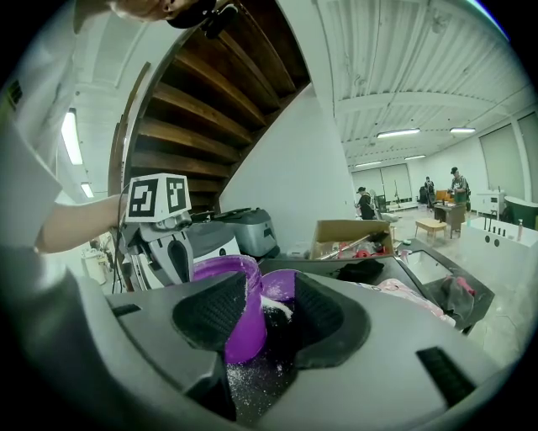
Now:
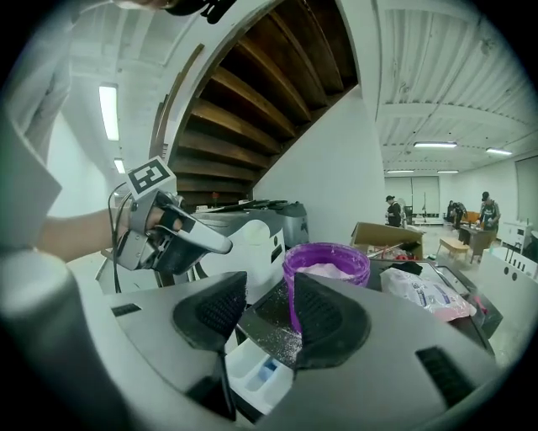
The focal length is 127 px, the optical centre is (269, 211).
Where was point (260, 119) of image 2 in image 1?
[211, 129]
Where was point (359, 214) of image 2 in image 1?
[324, 211]
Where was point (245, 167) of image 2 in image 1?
[205, 179]
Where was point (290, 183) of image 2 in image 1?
[252, 189]
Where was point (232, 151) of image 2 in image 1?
[187, 165]
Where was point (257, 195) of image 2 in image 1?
[223, 206]
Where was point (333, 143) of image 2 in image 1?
[289, 144]
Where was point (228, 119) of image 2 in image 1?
[177, 133]
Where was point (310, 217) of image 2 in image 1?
[275, 221]
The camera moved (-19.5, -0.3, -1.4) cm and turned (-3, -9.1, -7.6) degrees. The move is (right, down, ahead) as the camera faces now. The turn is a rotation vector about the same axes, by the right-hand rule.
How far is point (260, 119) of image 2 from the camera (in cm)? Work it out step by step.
In image 1: (211, 129)
Lens distortion: too large to triangulate
Depth: about 108.8 cm
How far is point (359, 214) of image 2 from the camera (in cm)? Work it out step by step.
In image 1: (324, 211)
Lens distortion: too large to triangulate
Depth: about 133.1 cm
